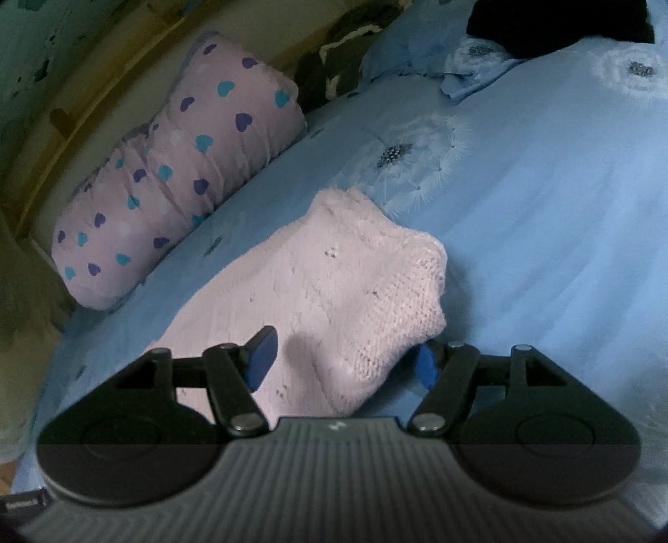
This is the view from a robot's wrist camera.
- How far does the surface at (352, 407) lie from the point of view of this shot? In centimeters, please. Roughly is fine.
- It's about 12 cm away.
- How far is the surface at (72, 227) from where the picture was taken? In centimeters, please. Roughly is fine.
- About 65 cm.
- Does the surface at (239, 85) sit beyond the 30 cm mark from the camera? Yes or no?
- Yes
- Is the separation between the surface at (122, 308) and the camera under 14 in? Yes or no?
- No
